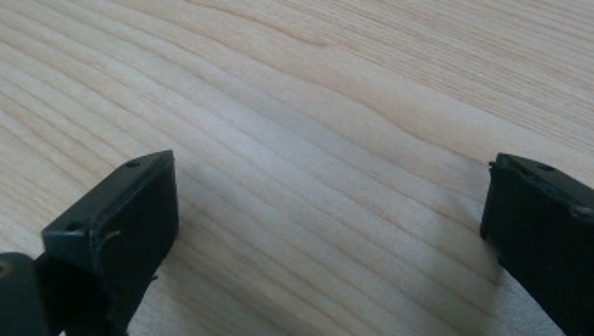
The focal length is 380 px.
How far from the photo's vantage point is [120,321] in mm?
71

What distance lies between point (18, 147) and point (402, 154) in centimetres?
12.6

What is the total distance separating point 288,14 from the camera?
0.462ft

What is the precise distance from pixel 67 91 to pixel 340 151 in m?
0.096

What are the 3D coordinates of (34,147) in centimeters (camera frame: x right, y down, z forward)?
(-8.7, -0.7, 12.4)

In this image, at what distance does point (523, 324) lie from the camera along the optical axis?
0.345 feet

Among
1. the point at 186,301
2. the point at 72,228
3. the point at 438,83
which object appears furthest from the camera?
the point at 438,83

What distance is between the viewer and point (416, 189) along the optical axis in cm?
11.9

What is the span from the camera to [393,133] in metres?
0.122

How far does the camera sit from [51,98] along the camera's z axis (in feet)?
0.425

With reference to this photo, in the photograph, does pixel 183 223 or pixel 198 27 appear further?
pixel 198 27

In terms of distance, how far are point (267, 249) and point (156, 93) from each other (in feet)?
0.212

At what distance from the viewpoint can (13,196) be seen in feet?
0.391

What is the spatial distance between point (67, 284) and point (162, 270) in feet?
0.155

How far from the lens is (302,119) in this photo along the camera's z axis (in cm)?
12.4

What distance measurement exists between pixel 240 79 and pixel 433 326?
0.314ft

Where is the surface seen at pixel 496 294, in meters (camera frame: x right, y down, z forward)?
(0.056, 0.036, 0.108)

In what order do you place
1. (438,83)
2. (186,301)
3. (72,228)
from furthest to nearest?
(438,83) > (186,301) > (72,228)

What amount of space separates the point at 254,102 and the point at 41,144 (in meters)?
0.072

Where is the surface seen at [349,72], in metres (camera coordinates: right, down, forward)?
(0.018, -0.033, 0.130)

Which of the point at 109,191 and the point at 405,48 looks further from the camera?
the point at 405,48

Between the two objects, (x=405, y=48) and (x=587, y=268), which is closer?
(x=587, y=268)

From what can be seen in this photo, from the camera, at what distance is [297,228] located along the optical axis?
0.377ft
